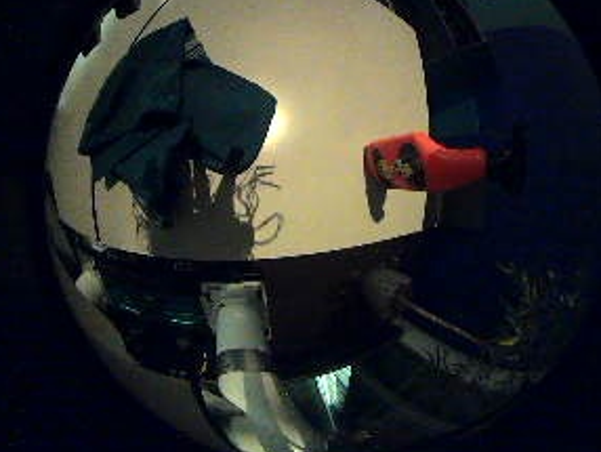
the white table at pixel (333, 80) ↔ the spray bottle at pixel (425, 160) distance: 23.7 centimetres.
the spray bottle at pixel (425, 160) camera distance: 16.9 centimetres.
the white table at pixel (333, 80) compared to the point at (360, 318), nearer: The white table at pixel (333, 80).
